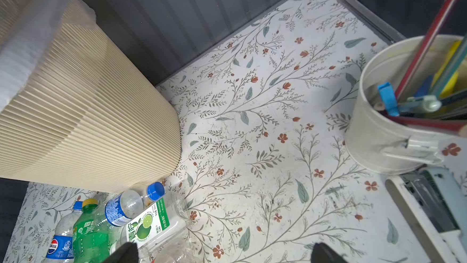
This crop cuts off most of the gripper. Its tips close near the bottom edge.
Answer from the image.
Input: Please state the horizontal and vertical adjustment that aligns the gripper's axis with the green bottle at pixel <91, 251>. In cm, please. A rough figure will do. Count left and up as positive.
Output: (+25, -23)
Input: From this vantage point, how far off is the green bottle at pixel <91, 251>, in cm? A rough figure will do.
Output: 34
